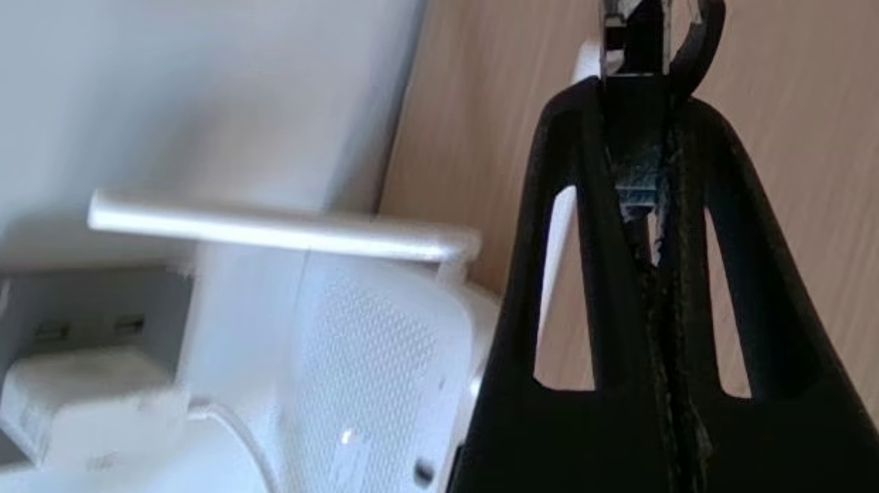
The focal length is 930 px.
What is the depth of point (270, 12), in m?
0.420
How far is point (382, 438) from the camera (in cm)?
44.7
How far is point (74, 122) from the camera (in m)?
0.368
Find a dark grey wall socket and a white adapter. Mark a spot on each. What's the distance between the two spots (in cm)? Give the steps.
Dark grey wall socket: pixel (81, 308), depth ≈ 39.1 cm
White adapter: pixel (94, 403), depth ≈ 36.8 cm
Gap across the image ≈ 3.8 cm
Depth gap = 39.1 - 36.8 = 2.3 cm
Total distance = √(gap across the image² + depth gap²) = √(3.8² + 2.3²) = 4.4 cm
